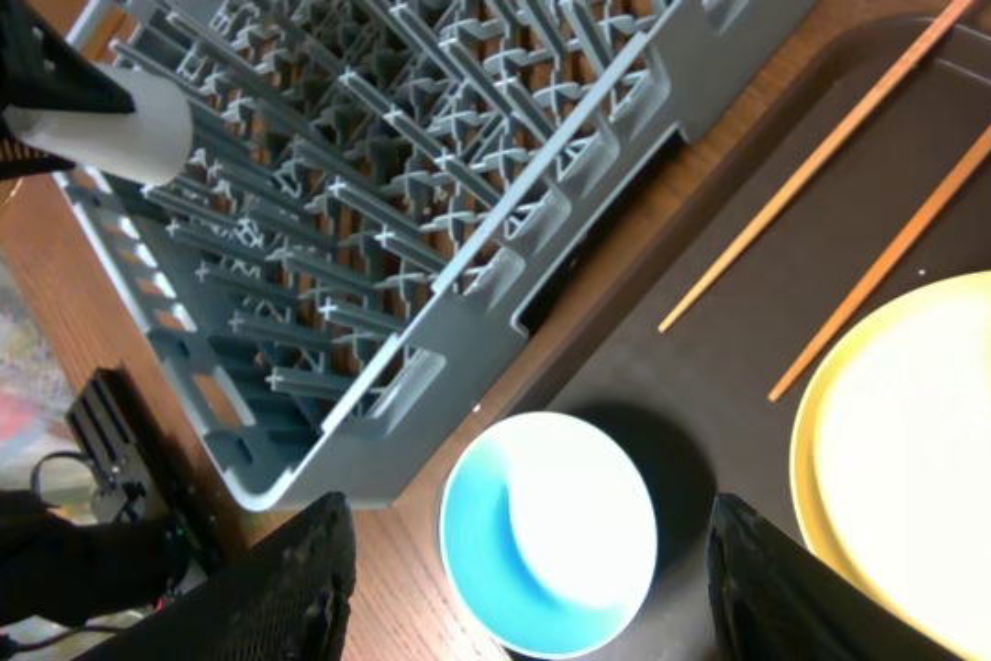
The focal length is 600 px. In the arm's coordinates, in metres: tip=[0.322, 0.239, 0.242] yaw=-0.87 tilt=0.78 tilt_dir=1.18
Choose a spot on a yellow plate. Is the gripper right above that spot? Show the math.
Yellow plate: pixel (955, 448)
Spot straight below the gripper: (722, 498)
Gap right in the image ~ 0.105 m
Gap up in the image ~ 0.024 m
Image right, in the arm's axes = (cos(yaw), sin(yaw)) = (cos(-0.87), sin(-0.87)) = (0.645, -0.764)
Image up, in the arm's axes = (-sin(yaw), cos(yaw)) = (0.764, 0.645)
Move = gap right * image right + gap up * image up = 0.105 * (0.645, -0.764) + 0.024 * (0.764, 0.645) = (0.086, -0.065) m
New position = tip + move = (0.322, 0.239) + (0.086, -0.065) = (0.408, 0.174) m
Distance to move = sqrt(0.086**2 + (-0.065)**2) = 0.108 m
Lined up (within 0.02 m)? 0.108 >= 0.02, so no
